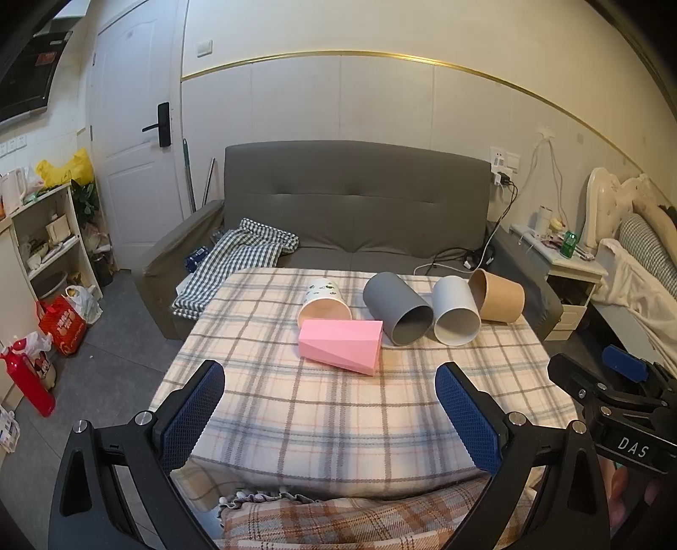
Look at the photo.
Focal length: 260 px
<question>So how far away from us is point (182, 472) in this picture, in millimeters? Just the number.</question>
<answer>201</answer>
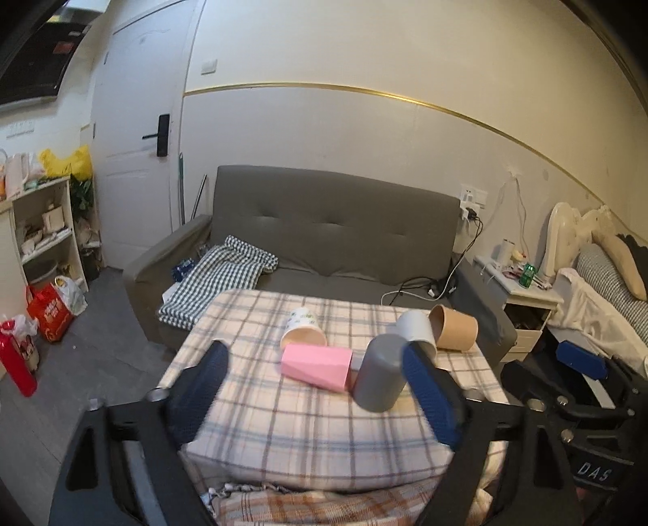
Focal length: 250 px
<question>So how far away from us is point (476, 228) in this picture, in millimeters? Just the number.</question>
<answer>1073</answer>
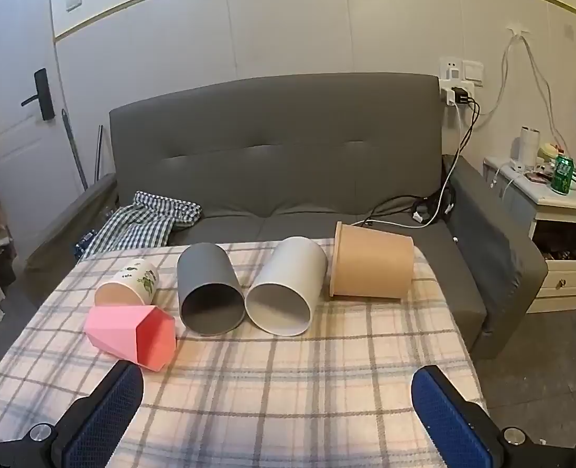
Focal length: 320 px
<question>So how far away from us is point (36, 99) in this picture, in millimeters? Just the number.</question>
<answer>1081</answer>
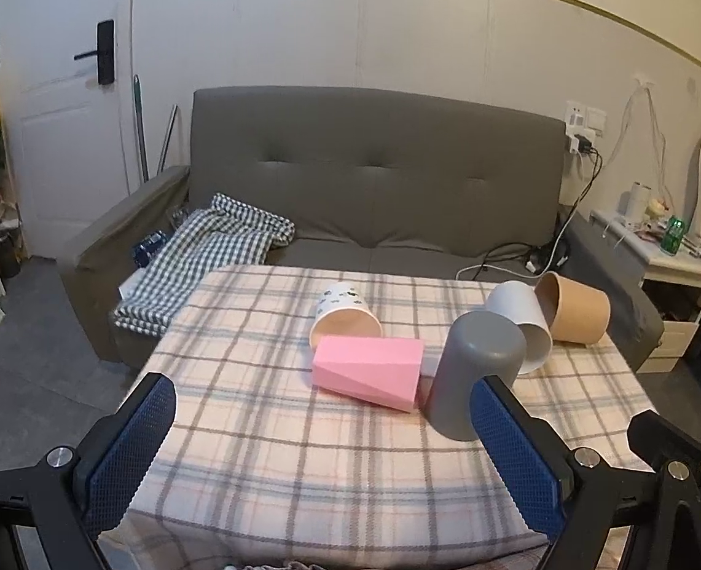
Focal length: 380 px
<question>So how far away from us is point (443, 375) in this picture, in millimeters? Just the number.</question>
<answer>299</answer>
